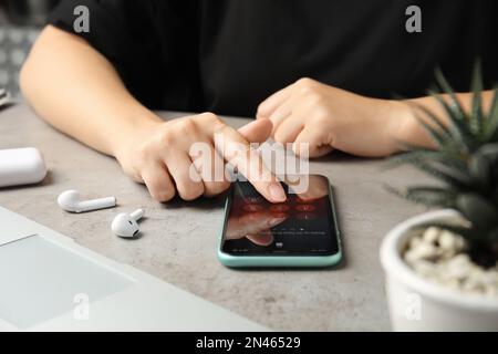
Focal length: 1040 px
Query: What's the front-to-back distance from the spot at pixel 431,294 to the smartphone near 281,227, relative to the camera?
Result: 6.3 inches
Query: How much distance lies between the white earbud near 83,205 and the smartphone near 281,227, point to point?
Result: 5.8 inches
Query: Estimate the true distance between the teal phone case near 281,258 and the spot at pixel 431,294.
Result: 5.6 inches
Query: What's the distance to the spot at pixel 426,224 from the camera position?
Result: 21.9 inches
